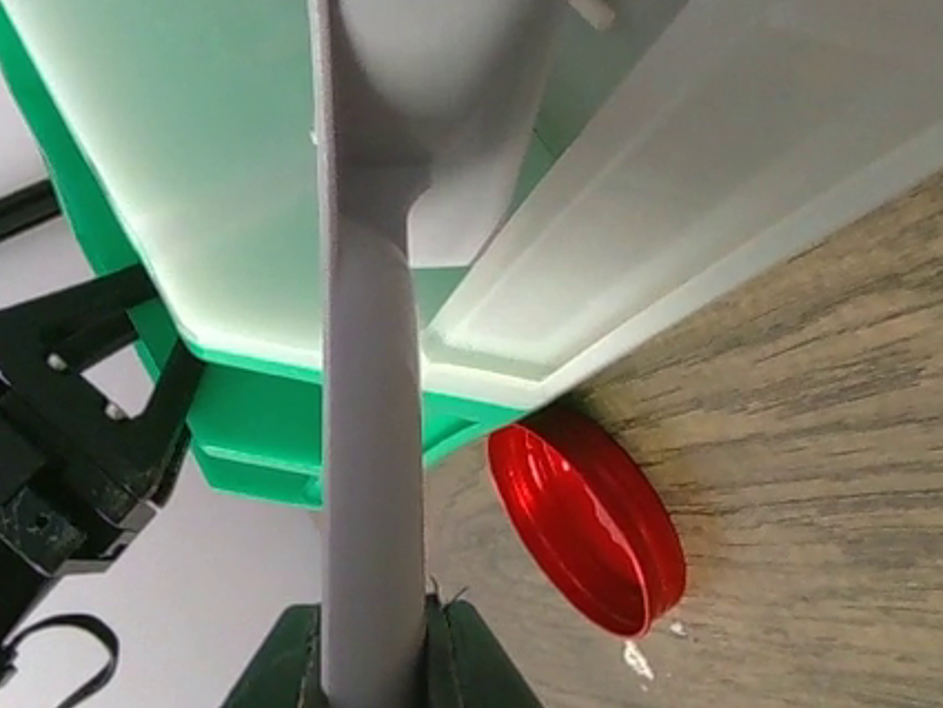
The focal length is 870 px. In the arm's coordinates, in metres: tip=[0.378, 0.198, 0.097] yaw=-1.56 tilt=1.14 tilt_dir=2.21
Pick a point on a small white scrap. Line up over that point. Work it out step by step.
Small white scrap: pixel (637, 660)
Spot straight below the gripper: (913, 334)
Gap right in the image ~ 0.007 m (as if seen from straight overhead; perspective puts the point's pixel left of the landing spot)
Gap up in the image ~ -0.172 m
Image right, in the arm's axes = (cos(yaw), sin(yaw)) = (cos(-1.56), sin(-1.56)) = (0.011, -1.000)
Image up, in the arm's axes = (-sin(yaw), cos(yaw)) = (1.000, 0.011)
Move = gap right * image right + gap up * image up = 0.007 * (0.011, -1.000) + (-0.172) * (1.000, 0.011) = (-0.172, -0.009) m
New position = tip + move = (0.378, 0.198) + (-0.172, -0.009) = (0.206, 0.189) m
Length of the move = sqrt((-0.172)**2 + (-0.009)**2) = 0.172 m
Lined up already (within 0.02 m)? 0.172 >= 0.02, so no
